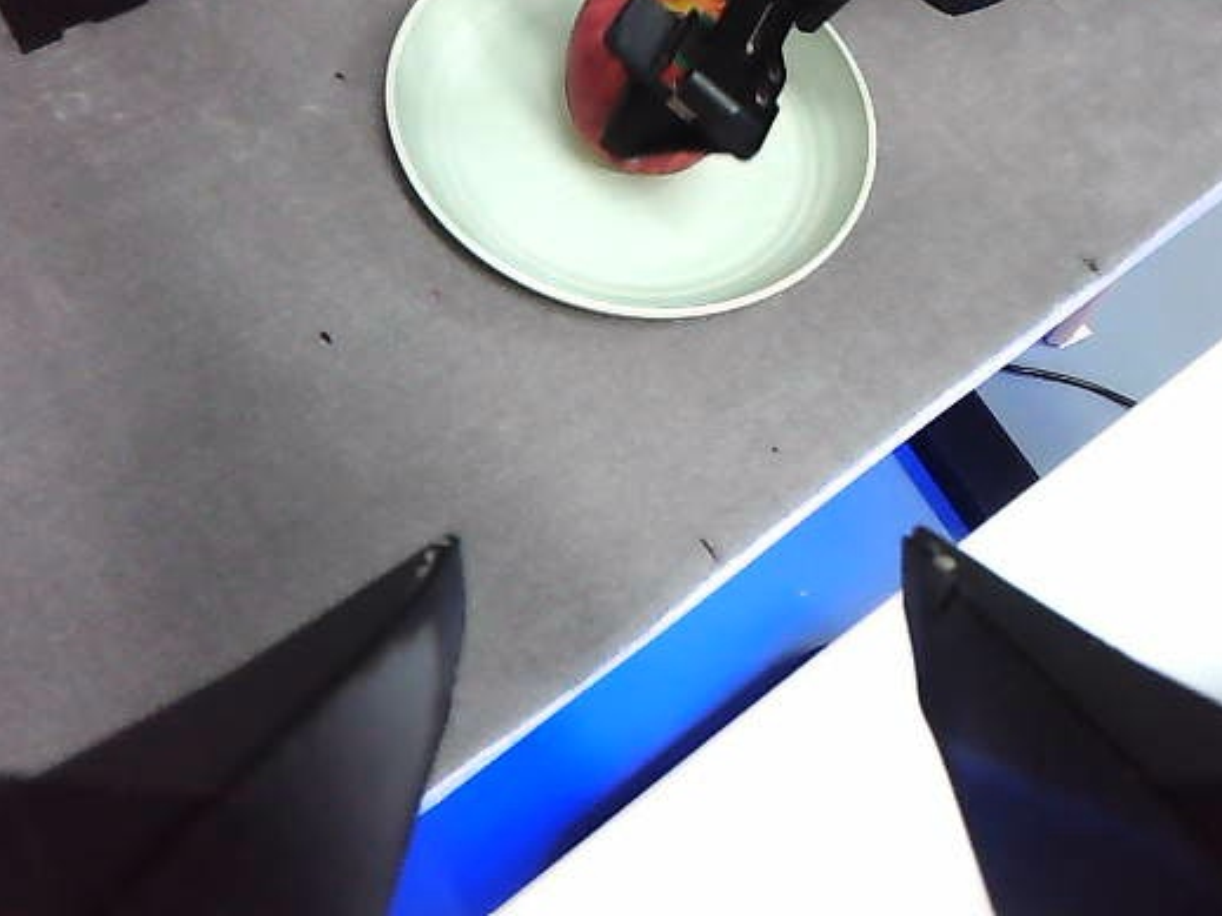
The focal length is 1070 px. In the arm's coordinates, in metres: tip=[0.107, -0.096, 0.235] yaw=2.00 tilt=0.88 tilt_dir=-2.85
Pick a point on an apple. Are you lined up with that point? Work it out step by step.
Apple: pixel (594, 67)
Going straight down, the gripper lands at: (565, 801)
Error right in the image ≈ -0.006 m (measured in the arm's xy plane; from this camera angle, the point appears right of the landing spot)
Error up in the image ≈ 0.250 m
Image right, in the arm's axes = (cos(yaw), sin(yaw)) = (cos(2.00), sin(2.00)) = (-0.416, 0.909)
Image up, in the arm's axes = (-sin(yaw), cos(yaw)) = (-0.909, -0.416)
Move = error right × image right + error up × image up = -0.006 × (-0.416, 0.909) + 0.250 × (-0.909, -0.416) = (-0.225, -0.109) m
New position = tip + move = (0.107, -0.096) + (-0.225, -0.109) = (-0.118, -0.205) m
Length of the move = √((-0.225)² + (-0.109)²) = 0.250 m
Lined up (within 0.02 m)? 0.250 ≥ 0.02, so no
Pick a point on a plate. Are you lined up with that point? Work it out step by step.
Plate: pixel (507, 187)
Going straight down, the gripper lands at: (565, 801)
Error right in the image ≈ -0.037 m
Error up in the image ≈ 0.227 m
Image right, in the arm's axes = (cos(yaw), sin(yaw)) = (cos(2.00), sin(2.00)) = (-0.416, 0.909)
Image up, in the arm's axes = (-sin(yaw), cos(yaw)) = (-0.909, -0.416)
Move = error right × image right + error up × image up = -0.037 × (-0.416, 0.909) + 0.227 × (-0.909, -0.416) = (-0.191, -0.128) m
New position = tip + move = (0.107, -0.096) + (-0.191, -0.128) = (-0.084, -0.224) m
Length of the move = √((-0.191)² + (-0.128)²) = 0.230 m
Lined up (within 0.02 m)? 0.230 ≥ 0.02, so no
